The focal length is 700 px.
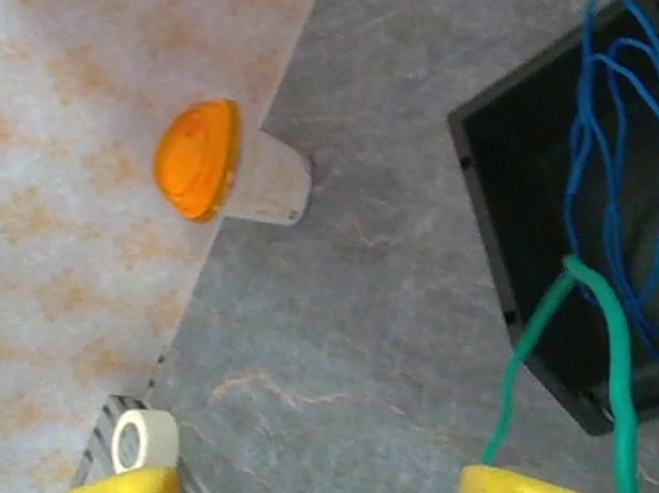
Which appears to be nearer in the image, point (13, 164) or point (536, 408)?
point (536, 408)

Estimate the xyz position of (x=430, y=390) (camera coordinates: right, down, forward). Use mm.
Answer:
(66, 95, 461)

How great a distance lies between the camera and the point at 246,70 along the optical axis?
722 mm

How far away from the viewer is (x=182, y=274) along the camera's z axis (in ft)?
2.540

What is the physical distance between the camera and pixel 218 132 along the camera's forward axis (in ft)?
1.710

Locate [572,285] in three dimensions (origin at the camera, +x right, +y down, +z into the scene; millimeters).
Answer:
(133, 21, 382)

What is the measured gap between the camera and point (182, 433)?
659 mm

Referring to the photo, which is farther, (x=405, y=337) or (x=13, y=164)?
(x=13, y=164)

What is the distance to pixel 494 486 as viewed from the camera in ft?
0.271

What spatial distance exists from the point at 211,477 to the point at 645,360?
1.300ft

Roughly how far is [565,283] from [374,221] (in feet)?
0.615

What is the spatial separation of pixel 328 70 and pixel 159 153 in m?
0.165

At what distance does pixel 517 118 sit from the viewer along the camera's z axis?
1.278ft

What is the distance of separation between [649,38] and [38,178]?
52.8 cm

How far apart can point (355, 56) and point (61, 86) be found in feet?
0.876

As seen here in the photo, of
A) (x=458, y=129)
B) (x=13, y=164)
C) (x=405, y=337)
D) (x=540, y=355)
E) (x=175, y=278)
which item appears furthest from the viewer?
(x=175, y=278)

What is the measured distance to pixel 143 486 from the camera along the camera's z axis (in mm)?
82

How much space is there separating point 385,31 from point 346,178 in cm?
12.5

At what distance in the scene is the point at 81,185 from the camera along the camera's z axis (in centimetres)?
66.8

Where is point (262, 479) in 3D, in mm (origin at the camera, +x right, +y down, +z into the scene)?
(-54, 189, 564)

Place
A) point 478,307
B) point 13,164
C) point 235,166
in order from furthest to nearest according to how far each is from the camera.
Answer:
point 13,164, point 235,166, point 478,307

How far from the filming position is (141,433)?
0.646 m

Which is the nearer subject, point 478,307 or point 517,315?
point 517,315
